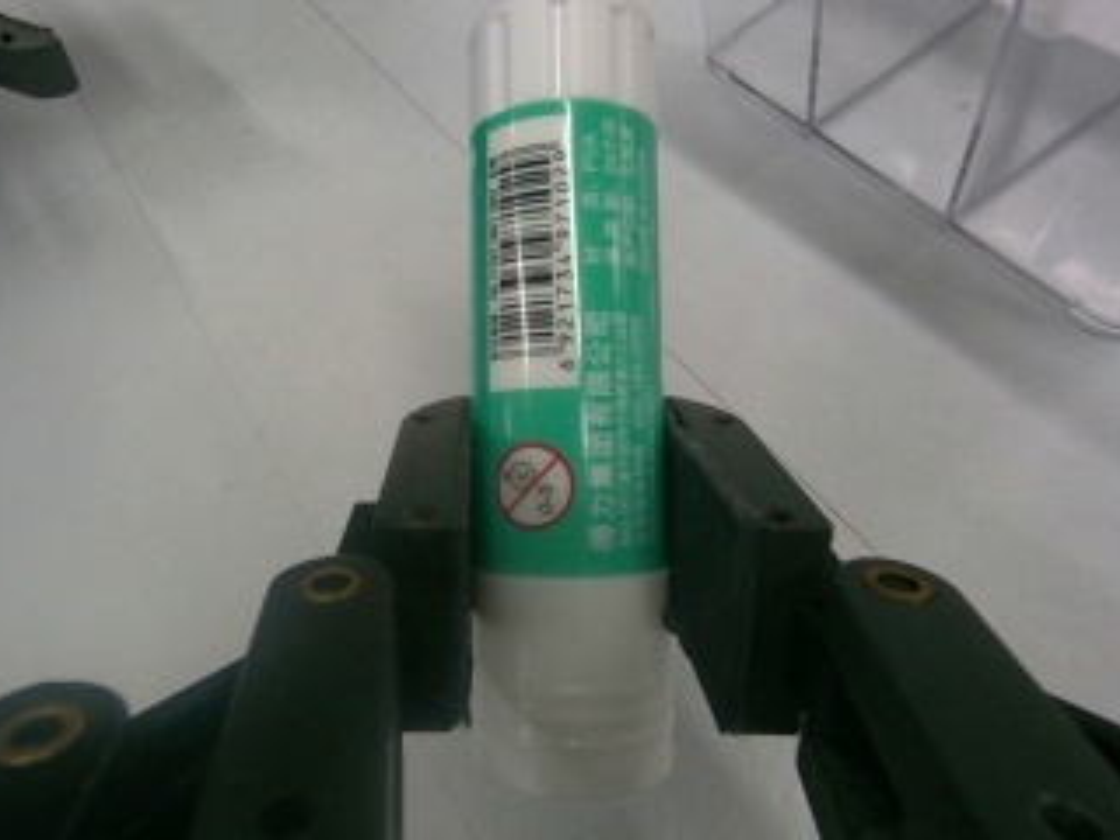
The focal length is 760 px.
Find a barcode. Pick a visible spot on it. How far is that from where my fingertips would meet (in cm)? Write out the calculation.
Where the fingertips would meet: at (559, 463), depth ≈ 11.2 cm
Barcode: at (533, 292), depth ≈ 8.1 cm
Ahead = object depth - fingertip depth = 8.1 - 11.2 = -3.1 cm
Right of the fingertips ≈ -0.5 cm
Down from the fingertips ≈ -2.0 cm
Distance = √(ahead² + right² + down²) = √((-3.1)² + (-0.5)² + (-2.0)²) = 3.7 cm
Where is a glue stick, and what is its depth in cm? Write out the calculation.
Pixel: (568, 411)
Edges: (477, 398), (659, 396)
Size in pixels = √((659 - 477)² + (398 - 396)²) = 182 px
True size ≈ 2.0 cm
Depth = focal length · true size / size in pixels = 760 · 2.0 / 182 = 8.4 cm
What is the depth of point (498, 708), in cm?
8.4
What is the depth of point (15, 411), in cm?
22.9
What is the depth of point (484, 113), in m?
0.087
